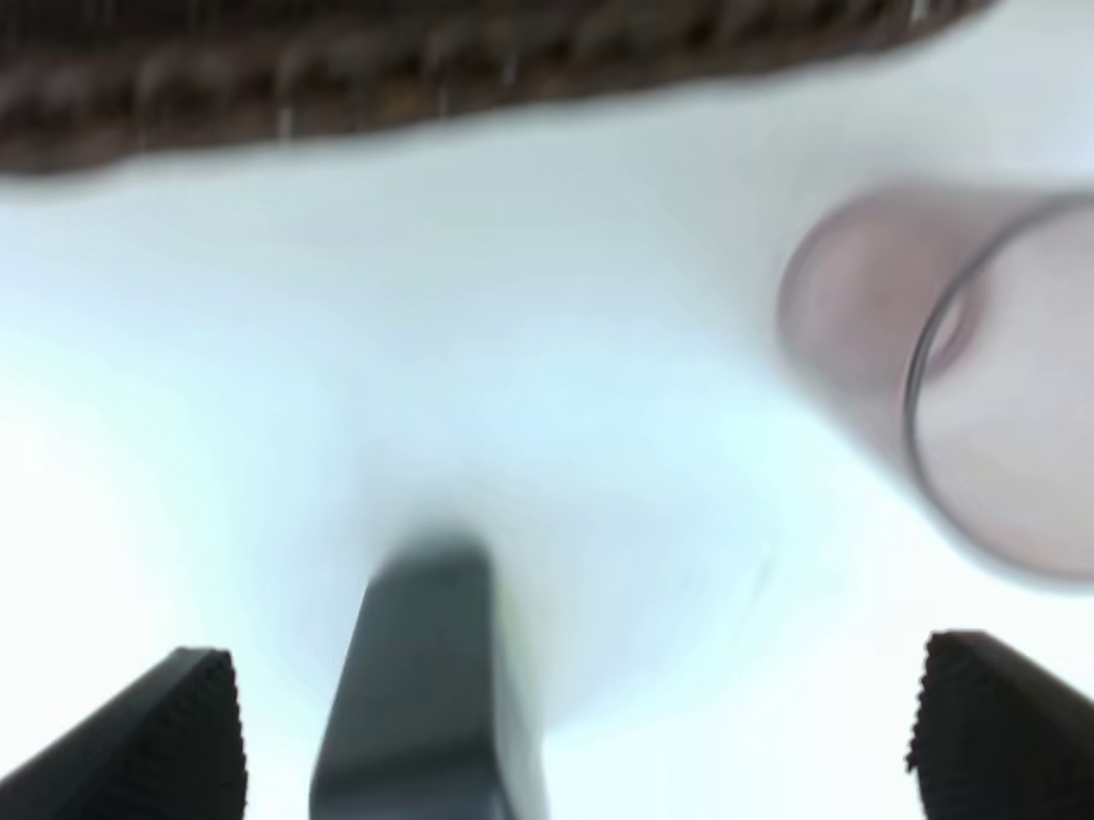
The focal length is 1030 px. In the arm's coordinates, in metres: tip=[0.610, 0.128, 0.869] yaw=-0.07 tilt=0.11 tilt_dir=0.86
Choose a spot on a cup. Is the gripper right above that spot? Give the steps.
Cup: pixel (959, 374)
Where the gripper would land: (528, 368)
Error right in the image ~ 0.107 m
Error up in the image ~ -0.004 m
Image right, in the arm's axes = (cos(yaw), sin(yaw)) = (cos(-0.07), sin(-0.07)) = (0.998, -0.070)
Image up, in the arm's axes = (-sin(yaw), cos(yaw)) = (0.070, 0.998)
Move = error right * image right + error up * image up = 0.107 * (0.998, -0.070) + (-0.004) * (0.070, 0.998) = (0.107, -0.011) m
New position = tip + move = (0.610, 0.128) + (0.107, -0.011) = (0.717, 0.117) m
Distance to move = sqrt(0.107**2 + (-0.011)**2) = 0.108 m
Lined up (within 0.02 m)? 0.108 >= 0.02, so no
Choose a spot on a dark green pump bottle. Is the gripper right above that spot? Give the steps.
Dark green pump bottle: pixel (428, 685)
Where the gripper would land: (528, 368)
Error right in the image ~ -0.023 m
Error up in the image ~ -0.040 m
Image right, in the arm's axes = (cos(yaw), sin(yaw)) = (cos(-0.07), sin(-0.07)) = (0.998, -0.070)
Image up, in the arm's axes = (-sin(yaw), cos(yaw)) = (0.070, 0.998)
Move = error right * image right + error up * image up = -0.023 * (0.998, -0.070) + (-0.040) * (0.070, 0.998) = (-0.026, -0.038) m
New position = tip + move = (0.610, 0.128) + (-0.026, -0.038) = (0.584, 0.090) m
Distance to move = sqrt((-0.026)**2 + (-0.038)**2) = 0.046 m
Lined up (within 0.02 m)? 0.046 >= 0.02, so no
